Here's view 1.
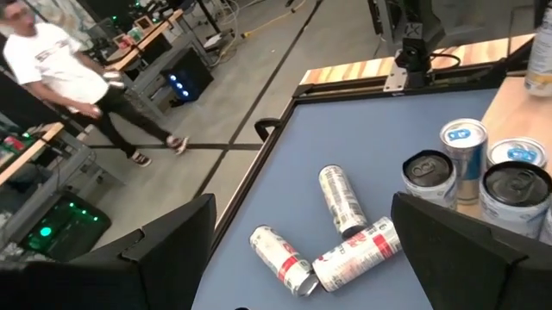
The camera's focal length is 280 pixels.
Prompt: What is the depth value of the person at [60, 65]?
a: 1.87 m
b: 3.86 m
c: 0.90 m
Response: a

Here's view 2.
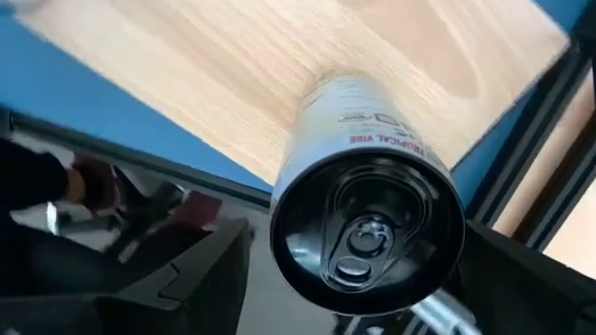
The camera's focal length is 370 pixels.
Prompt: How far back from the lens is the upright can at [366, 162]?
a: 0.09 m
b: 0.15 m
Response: a

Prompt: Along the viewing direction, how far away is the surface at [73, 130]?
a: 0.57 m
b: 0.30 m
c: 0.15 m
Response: b

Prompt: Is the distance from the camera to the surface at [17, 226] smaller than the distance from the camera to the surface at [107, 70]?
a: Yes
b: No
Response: b

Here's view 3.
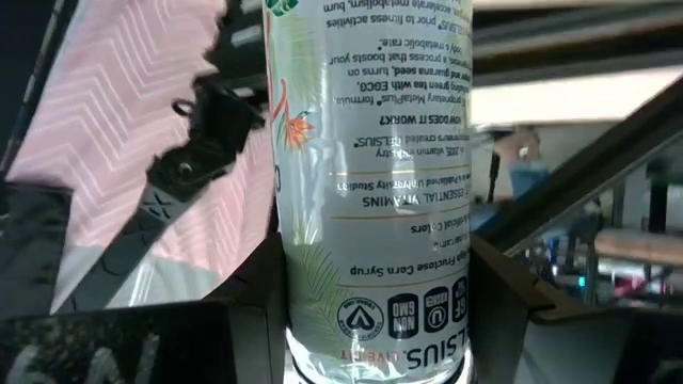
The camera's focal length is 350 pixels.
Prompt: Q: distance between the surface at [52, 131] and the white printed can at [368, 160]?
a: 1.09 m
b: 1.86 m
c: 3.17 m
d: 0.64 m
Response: d

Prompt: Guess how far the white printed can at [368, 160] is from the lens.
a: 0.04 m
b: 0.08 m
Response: b

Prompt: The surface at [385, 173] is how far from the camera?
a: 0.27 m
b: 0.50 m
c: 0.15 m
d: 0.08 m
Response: d

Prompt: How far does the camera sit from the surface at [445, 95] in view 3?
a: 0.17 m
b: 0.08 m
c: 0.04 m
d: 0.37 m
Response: b

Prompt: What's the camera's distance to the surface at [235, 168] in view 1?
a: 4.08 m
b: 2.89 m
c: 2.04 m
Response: c

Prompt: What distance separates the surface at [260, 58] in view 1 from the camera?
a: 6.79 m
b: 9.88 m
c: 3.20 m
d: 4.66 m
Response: c

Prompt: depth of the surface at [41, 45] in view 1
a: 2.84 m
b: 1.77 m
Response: b

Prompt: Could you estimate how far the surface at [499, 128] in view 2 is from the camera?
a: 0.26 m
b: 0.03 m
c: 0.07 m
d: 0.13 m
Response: a

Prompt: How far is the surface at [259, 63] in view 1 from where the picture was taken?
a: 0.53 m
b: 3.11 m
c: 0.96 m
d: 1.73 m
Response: b

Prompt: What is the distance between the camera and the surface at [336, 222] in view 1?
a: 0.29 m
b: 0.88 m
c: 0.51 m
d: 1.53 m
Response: c

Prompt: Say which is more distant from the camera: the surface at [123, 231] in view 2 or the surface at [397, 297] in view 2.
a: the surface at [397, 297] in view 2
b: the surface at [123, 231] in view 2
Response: b

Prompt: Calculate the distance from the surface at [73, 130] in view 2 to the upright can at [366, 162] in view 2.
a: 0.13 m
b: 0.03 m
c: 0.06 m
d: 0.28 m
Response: d

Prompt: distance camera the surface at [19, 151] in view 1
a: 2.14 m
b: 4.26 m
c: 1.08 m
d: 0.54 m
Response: a

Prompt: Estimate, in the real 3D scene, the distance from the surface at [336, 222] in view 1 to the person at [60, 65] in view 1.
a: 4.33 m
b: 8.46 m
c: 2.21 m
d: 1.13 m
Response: c

